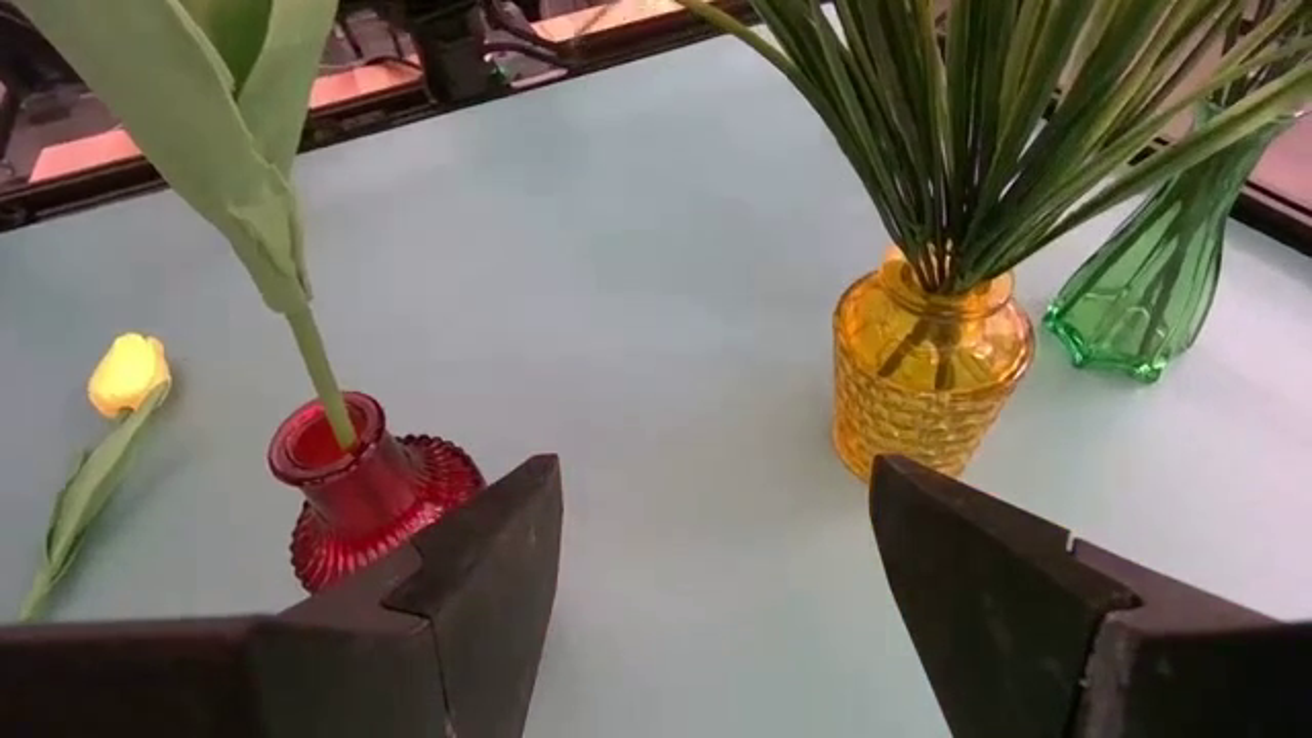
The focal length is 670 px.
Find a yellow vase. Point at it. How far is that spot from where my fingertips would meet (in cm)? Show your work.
Where the fingertips would meet: at (733, 484), depth: about 10.9 cm
Yellow vase: at (929, 357), depth: about 23.2 cm
Forward = object depth - fingertip depth = 23.2 - 10.9 = 12.3 cm
Right of the fingertips: about 8.0 cm
Down from the fingertips: about -2.3 cm
Distance = sqrt(forward^2 + right^2 + down^2) = sqrt(12.3^2 + 8.0^2 + (-2.3)^2) = 14.9 cm
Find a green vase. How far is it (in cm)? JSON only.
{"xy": [1149, 288], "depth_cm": 28.8}
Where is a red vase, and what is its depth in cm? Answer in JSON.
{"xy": [370, 495], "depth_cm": 17.2}
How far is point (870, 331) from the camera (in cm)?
24.2
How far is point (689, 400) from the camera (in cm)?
33.3
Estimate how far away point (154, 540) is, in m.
0.303
